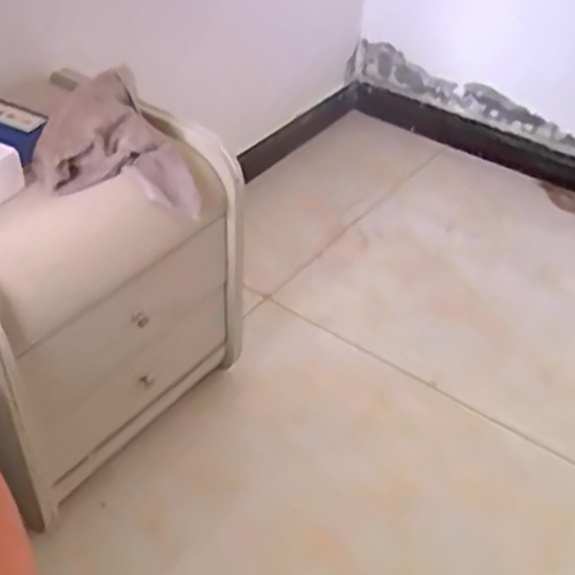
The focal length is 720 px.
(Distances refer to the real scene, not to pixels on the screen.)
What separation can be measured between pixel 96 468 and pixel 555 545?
2.406ft

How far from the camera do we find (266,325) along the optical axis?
1373mm

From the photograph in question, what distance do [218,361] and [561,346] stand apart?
0.62 meters

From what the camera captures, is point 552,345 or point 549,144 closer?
point 552,345

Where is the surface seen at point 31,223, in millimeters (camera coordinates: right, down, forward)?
(-327, -82, 919)

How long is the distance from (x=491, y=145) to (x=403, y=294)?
29.07 inches

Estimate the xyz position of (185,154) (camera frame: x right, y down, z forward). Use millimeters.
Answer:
(-143, -187, 1014)

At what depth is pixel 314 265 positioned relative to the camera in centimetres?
162.0

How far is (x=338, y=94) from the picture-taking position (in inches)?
81.38

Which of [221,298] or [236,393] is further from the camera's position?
[236,393]

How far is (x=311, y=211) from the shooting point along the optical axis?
165.6 centimetres

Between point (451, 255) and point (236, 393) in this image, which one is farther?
point (451, 255)

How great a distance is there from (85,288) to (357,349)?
1.979 feet

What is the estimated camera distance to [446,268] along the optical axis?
156.9 cm

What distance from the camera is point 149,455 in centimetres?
114.8

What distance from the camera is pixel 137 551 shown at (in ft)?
3.57

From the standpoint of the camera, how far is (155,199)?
3.169 ft

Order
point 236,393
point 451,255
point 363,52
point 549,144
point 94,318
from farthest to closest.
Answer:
point 363,52 → point 549,144 → point 451,255 → point 236,393 → point 94,318

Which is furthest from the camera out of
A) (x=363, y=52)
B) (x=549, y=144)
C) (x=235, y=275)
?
(x=363, y=52)

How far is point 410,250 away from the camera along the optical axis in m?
1.69

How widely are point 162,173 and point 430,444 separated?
64.5 centimetres

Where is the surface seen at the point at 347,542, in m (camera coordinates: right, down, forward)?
(0.082, 0.348, 0.987)

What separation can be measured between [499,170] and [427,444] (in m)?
0.88
